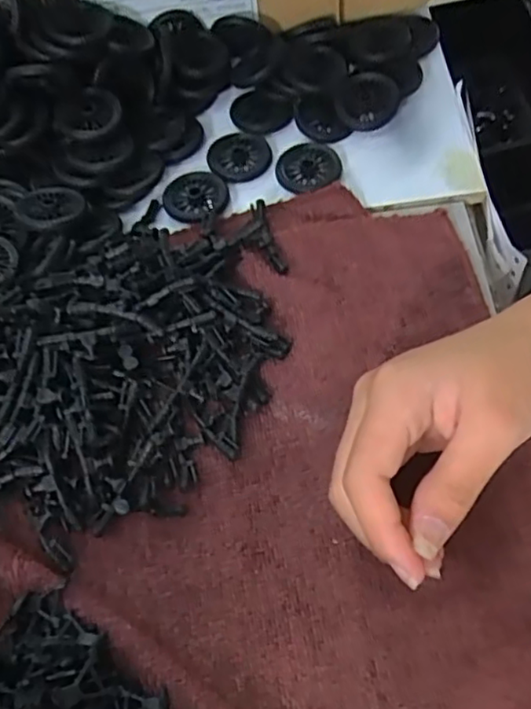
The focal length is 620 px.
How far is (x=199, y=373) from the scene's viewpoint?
12.30 inches

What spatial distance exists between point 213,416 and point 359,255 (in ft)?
0.399

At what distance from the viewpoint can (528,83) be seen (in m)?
1.118

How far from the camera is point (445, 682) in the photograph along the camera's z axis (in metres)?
0.233

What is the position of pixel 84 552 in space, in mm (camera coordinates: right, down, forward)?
(-83, 91, 280)

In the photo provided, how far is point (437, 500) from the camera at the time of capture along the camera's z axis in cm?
22.8

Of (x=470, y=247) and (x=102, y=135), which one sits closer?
(x=470, y=247)

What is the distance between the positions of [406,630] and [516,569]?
0.179 ft

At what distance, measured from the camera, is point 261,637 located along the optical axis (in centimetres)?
24.9

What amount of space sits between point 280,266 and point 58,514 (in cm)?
17.1

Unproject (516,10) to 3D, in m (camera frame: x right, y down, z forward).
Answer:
(0.430, -0.575, 1.145)

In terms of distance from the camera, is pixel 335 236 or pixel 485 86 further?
pixel 485 86

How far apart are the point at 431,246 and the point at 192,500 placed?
18.8 cm

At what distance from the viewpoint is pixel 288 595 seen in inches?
10.14

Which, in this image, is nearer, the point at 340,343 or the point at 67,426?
the point at 67,426

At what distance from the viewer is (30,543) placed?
283 millimetres

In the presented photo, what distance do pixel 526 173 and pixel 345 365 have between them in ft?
2.698

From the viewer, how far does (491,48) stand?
3.758ft

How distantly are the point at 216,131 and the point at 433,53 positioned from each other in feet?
0.490

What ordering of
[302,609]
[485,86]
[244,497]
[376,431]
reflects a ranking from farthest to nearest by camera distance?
[485,86] > [244,497] > [302,609] > [376,431]

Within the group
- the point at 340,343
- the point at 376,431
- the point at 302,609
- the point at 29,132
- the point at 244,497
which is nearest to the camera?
the point at 376,431

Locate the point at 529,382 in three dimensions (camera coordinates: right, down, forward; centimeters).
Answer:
(10.3, 1.1, 23.8)

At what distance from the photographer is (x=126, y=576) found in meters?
0.272
